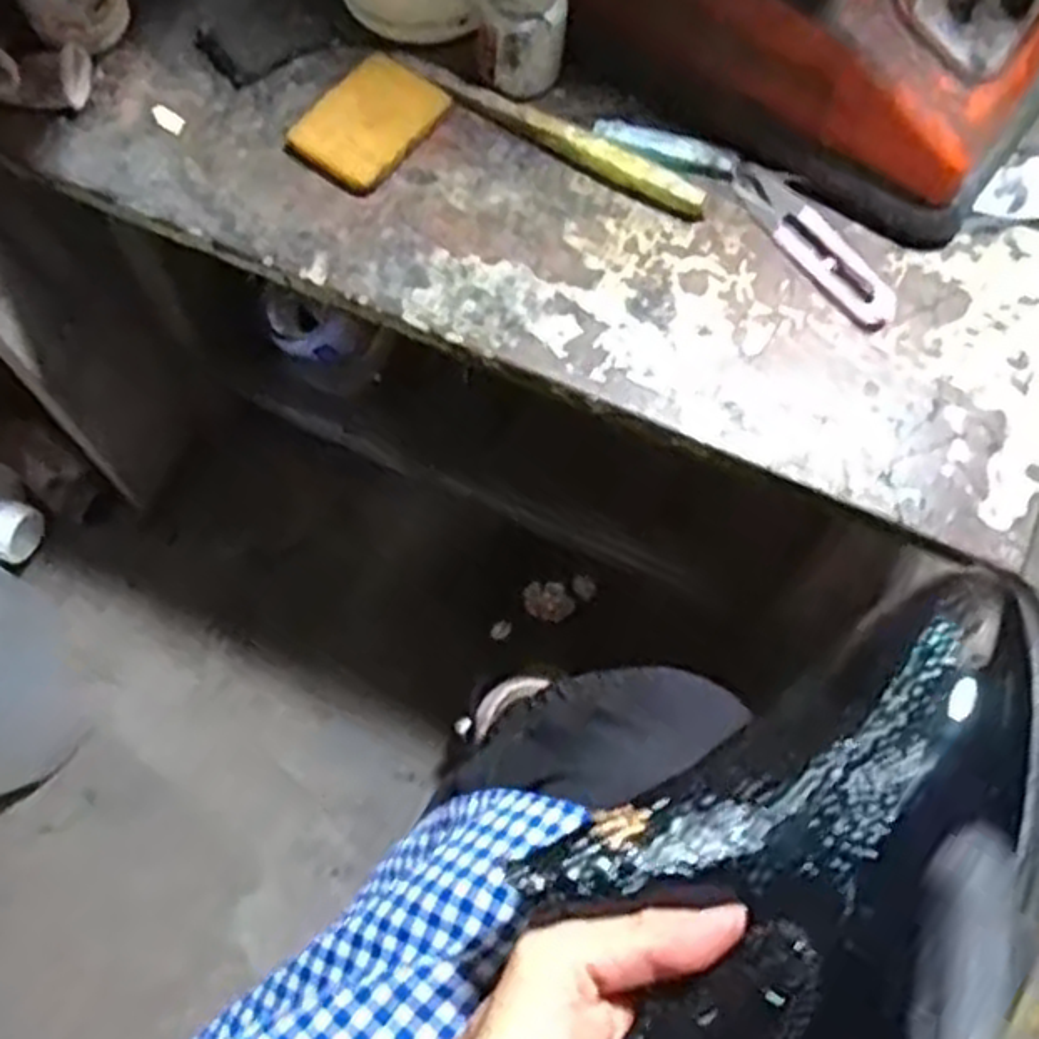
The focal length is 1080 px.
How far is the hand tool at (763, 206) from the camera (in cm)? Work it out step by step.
Opposite edges: (611, 118), (890, 323)
Actual span across the line of sight: about 17.0 cm
Span in the image = sqrt((890 - 611)^2 + (323 - 118)^2) = 346 px
Depth = focal length * actual span / span in the image = 1080 * 17.0 / 346 = 53.1 cm
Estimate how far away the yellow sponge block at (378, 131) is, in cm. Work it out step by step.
Opposite edges: (415, 72), (321, 171)
Actual span across the line of sight: about 6.8 cm
Span in the image = sqrt((415 - 321)^2 + (171 - 72)^2) = 137 px
Depth = focal length * actual span / span in the image = 1080 * 6.8 / 137 = 53.6 cm
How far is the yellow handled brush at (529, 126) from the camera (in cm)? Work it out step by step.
Opposite edges: (391, 53), (705, 209)
Actual span across the line of sight: about 17.5 cm
Span in the image = sqrt((705 - 391)^2 + (209 - 53)^2) = 351 px
Depth = focal length * actual span / span in the image = 1080 * 17.5 / 351 = 53.8 cm
